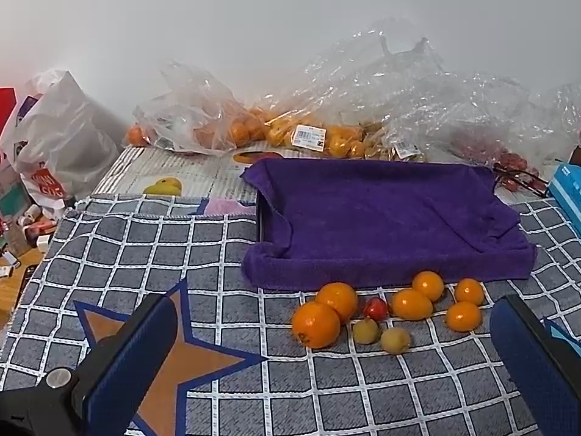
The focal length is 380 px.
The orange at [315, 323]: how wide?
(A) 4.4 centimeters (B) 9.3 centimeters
(A) 4.4 centimeters
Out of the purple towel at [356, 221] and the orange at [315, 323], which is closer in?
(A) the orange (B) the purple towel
(A) the orange
